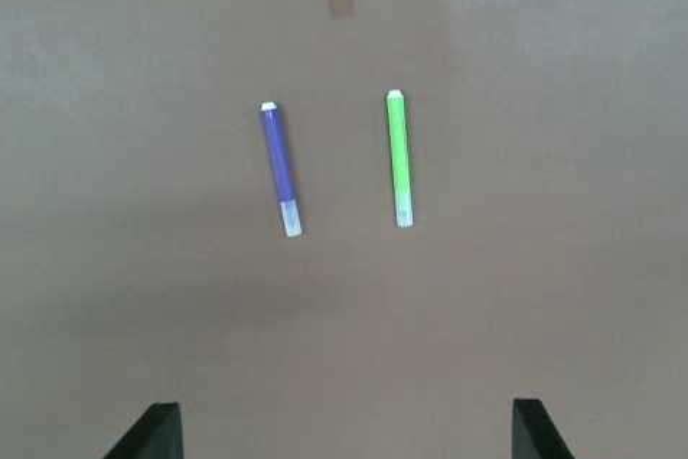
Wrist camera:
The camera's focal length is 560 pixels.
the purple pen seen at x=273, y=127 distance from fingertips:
0.412 m
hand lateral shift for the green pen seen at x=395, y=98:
right 0.020 m
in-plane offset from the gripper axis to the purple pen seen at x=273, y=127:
left 0.099 m, then up 0.098 m
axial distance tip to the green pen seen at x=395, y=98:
0.381 m
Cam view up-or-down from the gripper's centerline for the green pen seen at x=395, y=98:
up
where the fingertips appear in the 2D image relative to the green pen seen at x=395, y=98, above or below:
below
